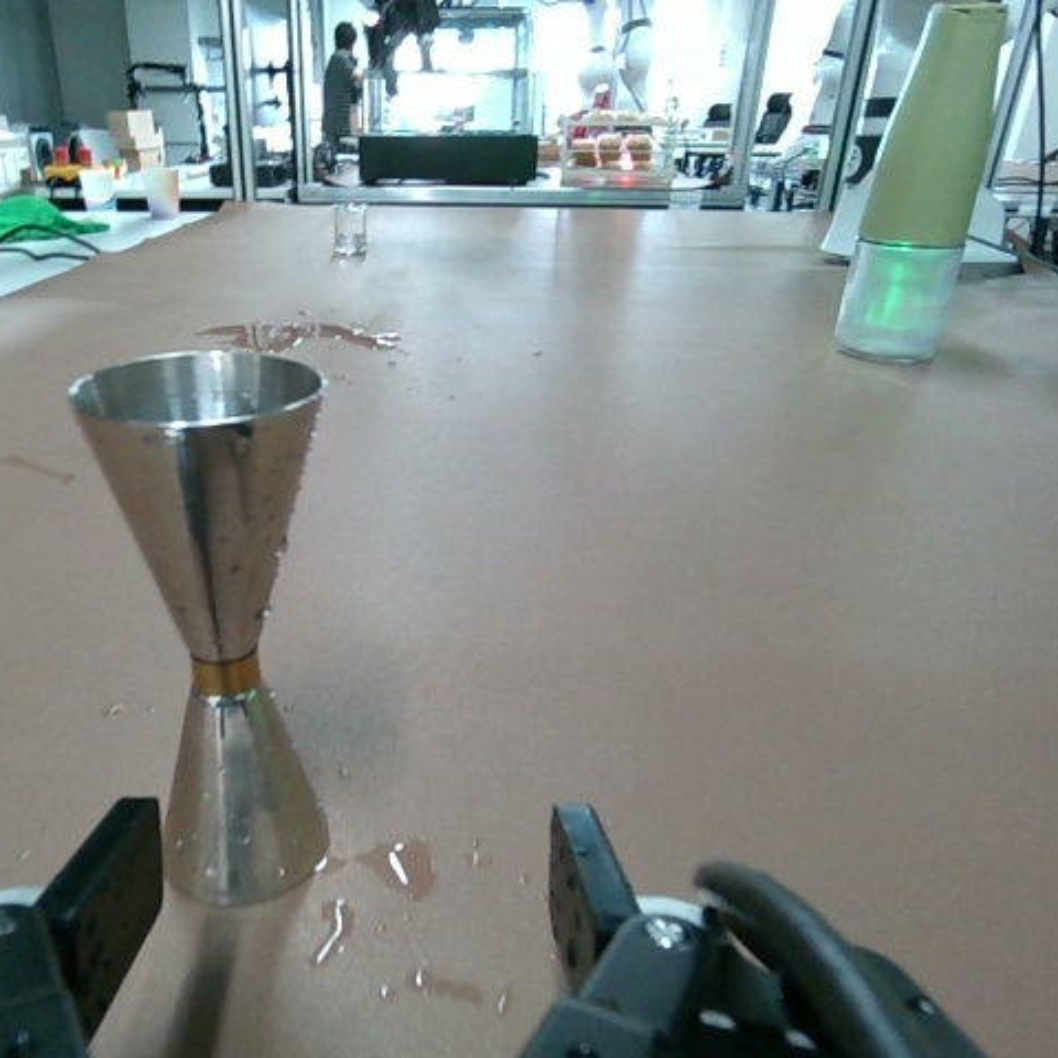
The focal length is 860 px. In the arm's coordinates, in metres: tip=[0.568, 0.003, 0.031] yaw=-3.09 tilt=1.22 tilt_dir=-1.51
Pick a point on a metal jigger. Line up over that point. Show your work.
Metal jigger: at (197, 435)
Going straight down, the gripper lands at: (362, 983)
Error right in the picture: about -0.023 m
Error up in the picture: about 0.017 m
Picture right, in the arm's axes = (cos(yaw), sin(yaw)) = (cos(-3.09), sin(-3.09)) = (-0.999, -0.052)
Picture up, in the arm's axes = (-sin(yaw), cos(yaw)) = (0.052, -0.999)
Move = error right * picture right + error up * picture up = -0.023 * (-0.999, -0.052) + 0.017 * (0.052, -0.999) = (0.024, -0.016) m
Target = tip + move = (0.568, 0.003) + (0.024, -0.016) = (0.592, -0.013) m
Length of the move = sqrt(0.024^2 + (-0.016)^2) = 0.029 m
Lined up already (within 0.02 m)? 0.029 >= 0.02, so no
